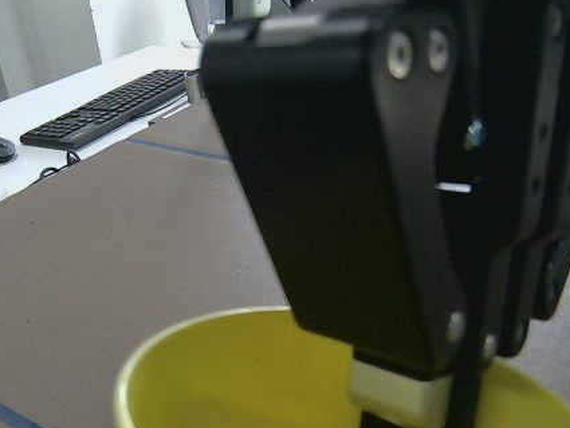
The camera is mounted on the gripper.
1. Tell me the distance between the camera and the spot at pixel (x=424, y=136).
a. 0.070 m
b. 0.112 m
b
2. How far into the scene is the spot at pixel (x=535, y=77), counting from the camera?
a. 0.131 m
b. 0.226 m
a
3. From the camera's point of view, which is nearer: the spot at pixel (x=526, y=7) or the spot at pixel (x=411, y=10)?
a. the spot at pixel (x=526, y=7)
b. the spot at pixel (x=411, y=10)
b
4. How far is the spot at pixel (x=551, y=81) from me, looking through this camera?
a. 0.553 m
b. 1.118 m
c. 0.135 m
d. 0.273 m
c
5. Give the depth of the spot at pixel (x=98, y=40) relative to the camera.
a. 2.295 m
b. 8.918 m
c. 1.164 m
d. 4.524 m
a
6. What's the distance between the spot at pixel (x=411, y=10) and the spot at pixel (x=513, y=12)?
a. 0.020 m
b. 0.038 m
b
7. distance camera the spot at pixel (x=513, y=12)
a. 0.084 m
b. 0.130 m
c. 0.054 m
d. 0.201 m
b
